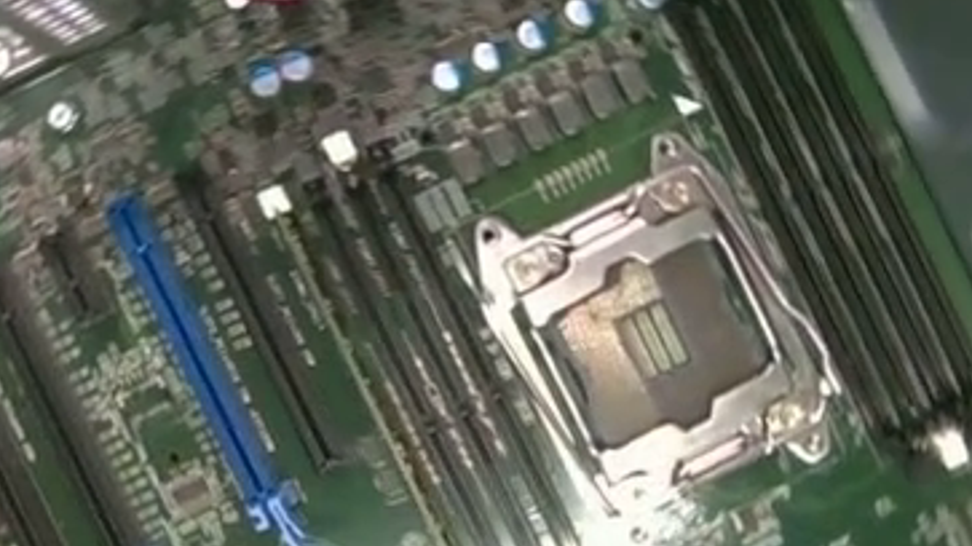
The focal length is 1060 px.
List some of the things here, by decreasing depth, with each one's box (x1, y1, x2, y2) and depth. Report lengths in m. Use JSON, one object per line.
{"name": "black memory slot", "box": [667, 5, 897, 428], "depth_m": 0.299}
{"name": "silver CPU socket", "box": [474, 134, 827, 495], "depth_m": 0.299}
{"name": "black memory slot", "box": [37, 222, 118, 321], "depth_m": 0.288}
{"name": "black memory slot", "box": [174, 171, 343, 471], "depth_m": 0.288}

